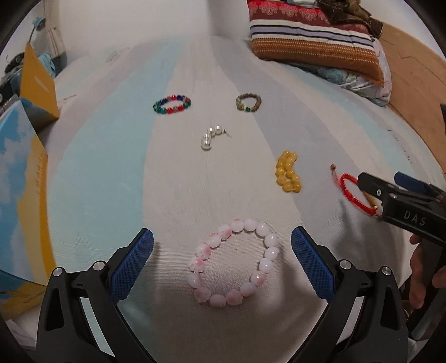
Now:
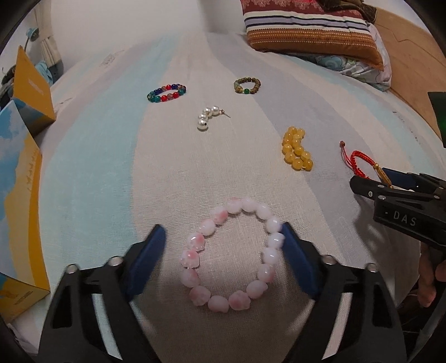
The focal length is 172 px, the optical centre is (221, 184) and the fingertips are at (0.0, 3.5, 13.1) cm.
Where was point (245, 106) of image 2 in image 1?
[246, 125]
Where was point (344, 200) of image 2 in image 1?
[328, 219]
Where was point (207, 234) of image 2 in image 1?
[213, 246]
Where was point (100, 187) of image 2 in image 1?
[112, 196]
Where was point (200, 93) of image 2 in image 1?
[204, 107]
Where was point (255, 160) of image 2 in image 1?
[252, 181]
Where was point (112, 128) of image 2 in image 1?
[120, 137]
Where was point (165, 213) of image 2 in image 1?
[175, 226]
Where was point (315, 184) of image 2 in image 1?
[301, 205]
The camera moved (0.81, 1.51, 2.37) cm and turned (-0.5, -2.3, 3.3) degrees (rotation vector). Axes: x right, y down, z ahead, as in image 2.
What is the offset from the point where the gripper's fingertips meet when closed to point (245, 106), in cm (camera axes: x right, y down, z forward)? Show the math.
Same point in image 1: (246, 125)
Lens distortion: too large to triangulate
Depth: about 20.8 cm
Right of the camera: about 3.2 cm
Down from the camera: about -10.1 cm
Offset = (right, down, depth) - fingertips = (3.2, -10.1, 20.8) - (0.0, 3.5, 13.1) = (3.2, -13.6, 7.7) cm
Between the fingers? no
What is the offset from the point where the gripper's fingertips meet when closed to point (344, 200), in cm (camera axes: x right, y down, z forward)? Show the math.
Same point in image 1: (328, 219)
Lens distortion: too large to triangulate
Depth: about 12.8 cm
Right of the camera: about 11.3 cm
Down from the camera: about 1.5 cm
Offset = (right, down, depth) - fingertips = (11.3, 1.5, 12.8) - (0.0, 3.5, 13.1) = (11.3, -2.0, -0.3) cm
Between the fingers? no
